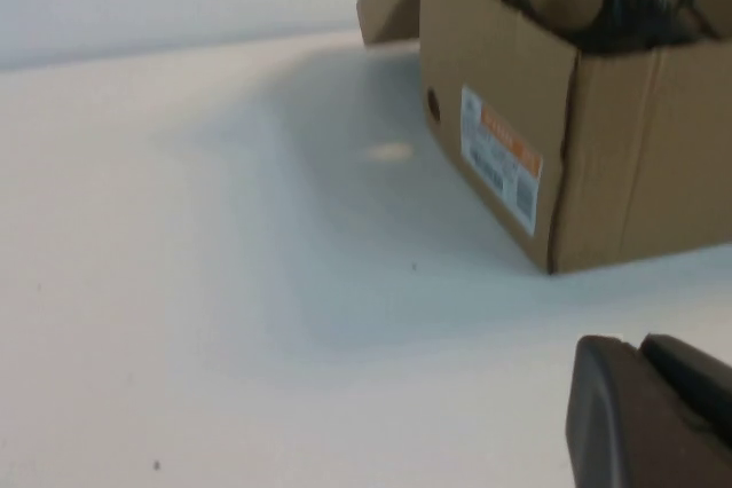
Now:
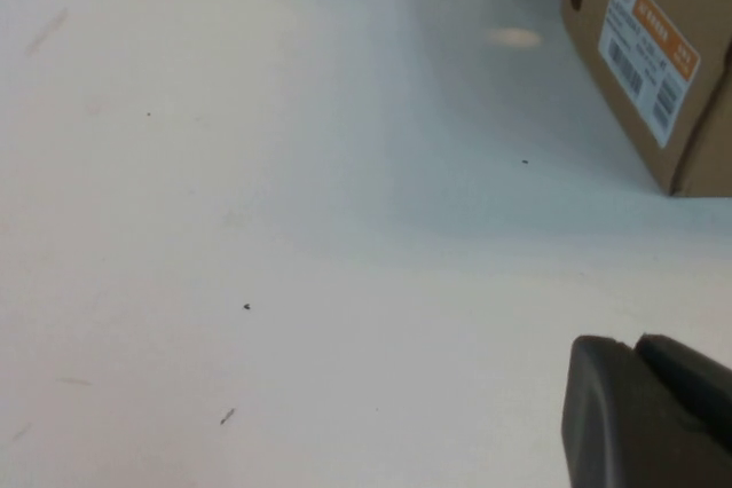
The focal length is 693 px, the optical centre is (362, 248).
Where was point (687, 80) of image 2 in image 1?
[537, 177]
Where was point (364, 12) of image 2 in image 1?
[249, 153]
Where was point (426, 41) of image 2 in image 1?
[311, 171]
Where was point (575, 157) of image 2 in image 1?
[461, 256]
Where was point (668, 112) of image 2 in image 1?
[529, 205]
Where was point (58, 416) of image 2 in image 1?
out of view
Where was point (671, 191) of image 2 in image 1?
[550, 271]
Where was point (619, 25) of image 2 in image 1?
[473, 134]
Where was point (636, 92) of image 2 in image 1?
[500, 189]
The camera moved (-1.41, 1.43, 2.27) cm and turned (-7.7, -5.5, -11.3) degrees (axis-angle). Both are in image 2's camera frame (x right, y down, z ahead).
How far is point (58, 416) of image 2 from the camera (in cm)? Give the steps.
Same point in image 1: out of view, so can't triangulate
Depth ≈ 24.1 cm
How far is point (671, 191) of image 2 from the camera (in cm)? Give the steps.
Same point in image 1: (550, 271)
Lens distortion: small
Corrected for the turn = (550, 271) rotated by (7.7, 5.5, 11.3) degrees = (624, 222)
Shift in x = 624 − 671 = -47 px
Pixels from centre = 624 − 362 = 262 px
Depth = (focal length × move right − pixels from centre × move ahead) / shift = (693 × (-1.41) − 262 × 2.27) / (-47) = (-977.13 − 594.74) / (-47) = -1571.87 / (-47) = 33.4 cm
